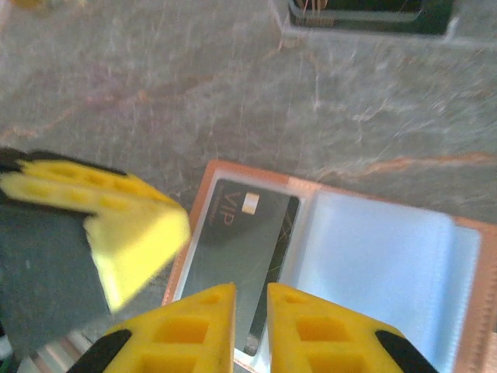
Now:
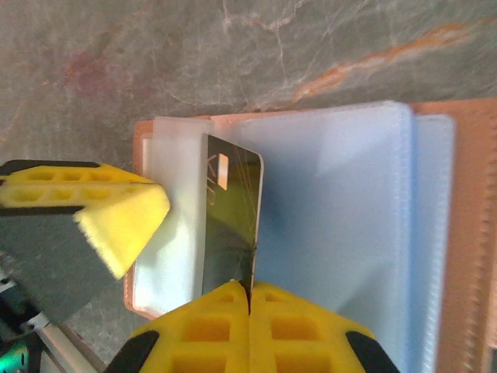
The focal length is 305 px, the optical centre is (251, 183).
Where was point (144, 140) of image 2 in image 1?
[216, 173]
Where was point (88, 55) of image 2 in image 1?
[169, 89]
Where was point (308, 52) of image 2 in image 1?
[382, 143]
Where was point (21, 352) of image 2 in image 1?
out of view
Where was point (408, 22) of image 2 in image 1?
[456, 143]
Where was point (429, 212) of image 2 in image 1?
[462, 266]
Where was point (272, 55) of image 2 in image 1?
[352, 137]
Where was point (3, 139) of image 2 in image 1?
[35, 134]
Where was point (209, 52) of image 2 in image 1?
[297, 120]
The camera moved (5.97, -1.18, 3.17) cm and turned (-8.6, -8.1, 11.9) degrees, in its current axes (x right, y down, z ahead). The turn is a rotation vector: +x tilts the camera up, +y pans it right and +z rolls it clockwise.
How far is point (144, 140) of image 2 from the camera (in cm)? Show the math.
Match in image 1: (216, 173)
Lens distortion: small
Corrected for the turn = (216, 173) rotated by (8.6, 8.1, -11.9) degrees = (253, 130)
Shift in x = 253 − 144 = 109 px
Pixels from centre = 253 − 251 = 2 px
Depth = (focal length × move right − pixels from centre × move ahead) ÷ shift = (305 × 5.97 − 2 × 3.17) ÷ 109 = (1820.85 − 6.34) ÷ 109 = 1814.51 ÷ 109 = 16.6 cm
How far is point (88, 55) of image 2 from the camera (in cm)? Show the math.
Match in image 1: (169, 89)
Lens distortion: small
Corrected for the turn = (169, 89) rotated by (8.6, 8.1, -11.9) degrees = (188, 56)
Shift in x = 188 − 88 = 100 px
Pixels from centre = 188 − 251 = -63 px
Depth = (focal length × move right − pixels from centre × move ahead) ÷ shift = (305 × 5.97 − (-63) × 3.17) ÷ 100 = (1820.85 − (-199.71)) ÷ 100 = 2020.56 ÷ 100 = 20.2 cm
